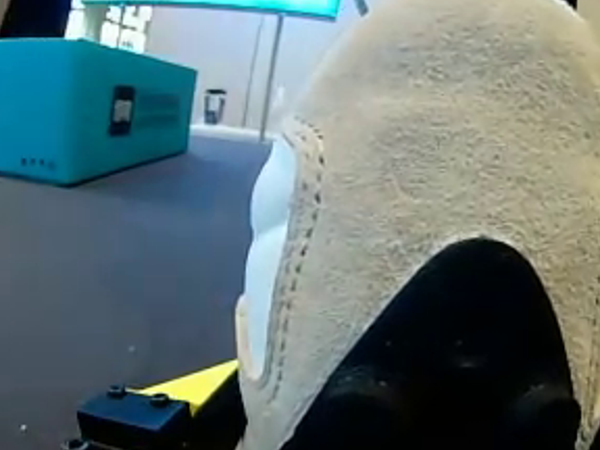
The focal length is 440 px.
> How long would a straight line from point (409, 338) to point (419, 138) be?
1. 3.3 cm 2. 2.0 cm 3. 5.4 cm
1
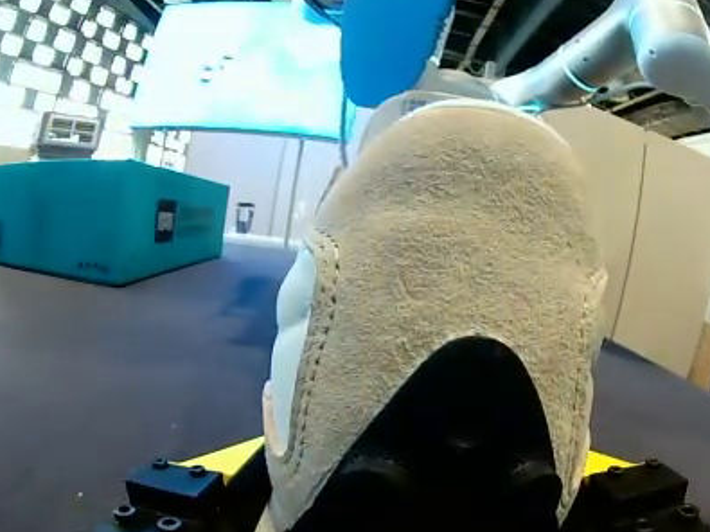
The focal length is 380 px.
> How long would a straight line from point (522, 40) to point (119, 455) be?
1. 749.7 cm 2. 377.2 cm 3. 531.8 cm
3
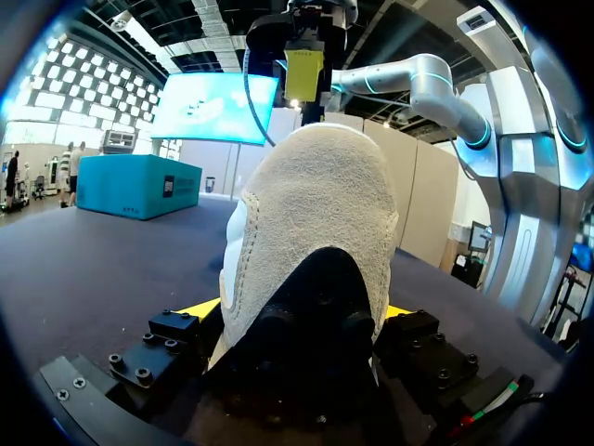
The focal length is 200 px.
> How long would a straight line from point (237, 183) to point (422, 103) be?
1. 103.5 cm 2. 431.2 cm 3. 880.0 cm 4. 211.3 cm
4
